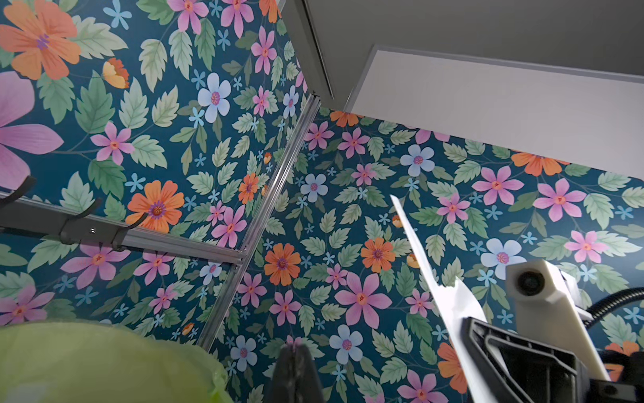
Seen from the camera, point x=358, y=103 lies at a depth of 915 millimeters.
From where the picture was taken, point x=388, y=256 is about 735 millimeters away.
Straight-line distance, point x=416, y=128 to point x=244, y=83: 502 millimeters.
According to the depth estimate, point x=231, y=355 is 768 millimeters from the camera.
